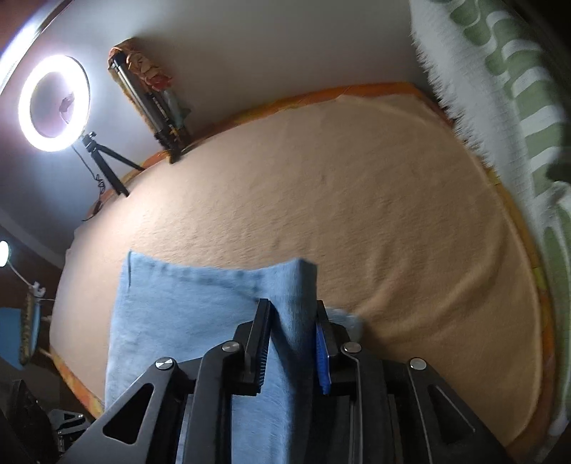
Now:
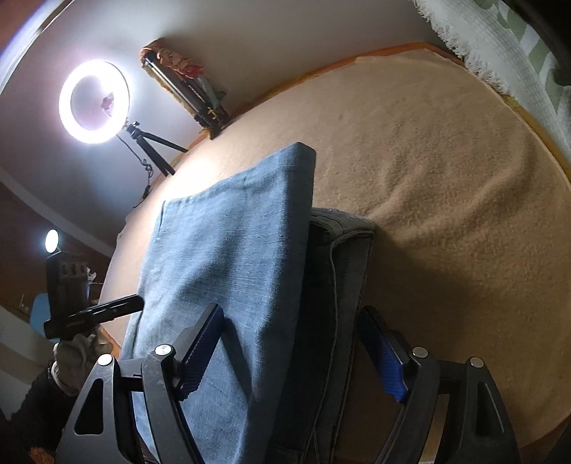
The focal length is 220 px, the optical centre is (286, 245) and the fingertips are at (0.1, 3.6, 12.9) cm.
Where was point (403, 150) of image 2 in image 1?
[390, 238]
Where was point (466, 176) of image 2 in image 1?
[444, 273]
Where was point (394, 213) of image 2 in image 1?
[380, 312]
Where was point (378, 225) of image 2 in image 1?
[365, 321]
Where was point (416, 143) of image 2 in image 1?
[403, 230]
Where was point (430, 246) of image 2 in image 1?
[407, 342]
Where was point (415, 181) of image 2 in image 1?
[400, 277]
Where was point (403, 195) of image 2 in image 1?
[388, 293]
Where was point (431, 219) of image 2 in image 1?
[411, 317]
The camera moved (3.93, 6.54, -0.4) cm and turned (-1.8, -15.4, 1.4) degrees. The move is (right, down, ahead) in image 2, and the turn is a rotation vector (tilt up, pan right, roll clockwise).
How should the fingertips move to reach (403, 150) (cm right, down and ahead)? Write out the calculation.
In image 1: (390, 238)
Lens distortion: too large to triangulate
Estimated depth ≈ 15.3 cm
Right of the camera ≈ 9.8 cm
Down from the camera ≈ -7.9 cm
Offset = (right, down, depth) - fingertips = (9.8, -7.9, 15.3) - (0.1, 3.6, 12.9) = (9.7, -11.5, 2.4) cm
Between the fingers? no
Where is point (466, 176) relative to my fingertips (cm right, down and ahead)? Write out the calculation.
In image 1: (444, 273)
Lens distortion: significant, but it mostly cancels in the depth
With the camera's turn undone = (444, 273) rotated by (1.8, 15.4, -1.4) degrees = (558, 267)
Disparity in x = 558 - 466 = 92 px
Pixels from centre = 558 - 286 = 272 px
Depth = (focal length × move right - pixels from centre × move ahead) / disparity = (220 × 3.93 - 272 × (-0.4)) / 92 = (864.6 - (-108.8)) / 92 = 973.4 / 92 = 10.6 cm
Right of the camera ≈ 12.3 cm
Down from the camera ≈ -4.7 cm
Offset = (right, down, depth) - fingertips = (12.3, -4.7, 10.6) - (0.1, 3.6, 12.9) = (12.2, -8.3, -2.3) cm
Between the fingers? no
